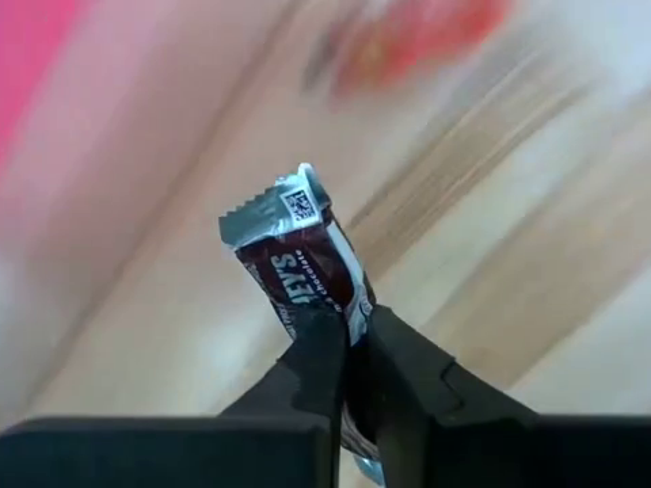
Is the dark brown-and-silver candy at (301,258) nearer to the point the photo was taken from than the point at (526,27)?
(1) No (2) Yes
2

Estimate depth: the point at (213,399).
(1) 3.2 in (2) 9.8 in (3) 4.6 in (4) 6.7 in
4

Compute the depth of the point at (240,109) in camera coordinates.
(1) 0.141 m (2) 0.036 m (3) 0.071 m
1

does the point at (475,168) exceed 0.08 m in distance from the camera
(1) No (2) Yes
2

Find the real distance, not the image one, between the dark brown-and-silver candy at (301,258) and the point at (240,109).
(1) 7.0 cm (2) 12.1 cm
1

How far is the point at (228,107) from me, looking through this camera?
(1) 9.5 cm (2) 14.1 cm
2

